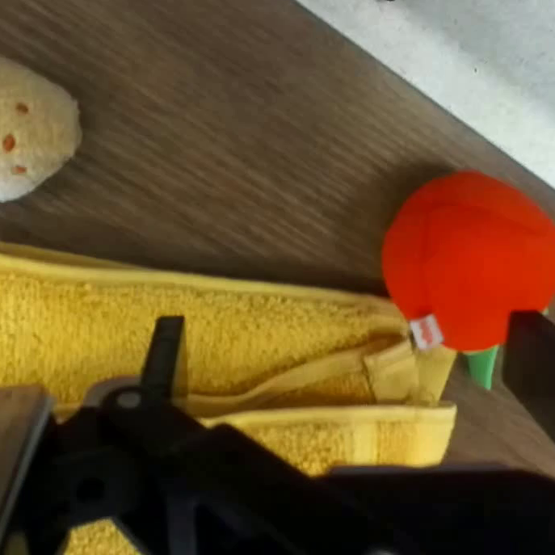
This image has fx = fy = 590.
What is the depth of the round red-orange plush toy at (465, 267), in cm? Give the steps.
True size: about 5.7 cm
Edge pixels: (413, 341), (521, 192)
Size in the image = sqrt((521 - 413)^2 + (341 - 192)^2) = 184 px
Distance from the camera = focal length * true size / size in the image = 590 * 5.7 / 184 = 18.3 cm
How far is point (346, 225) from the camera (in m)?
0.201
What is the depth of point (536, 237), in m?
0.178
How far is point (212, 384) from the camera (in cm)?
21.2
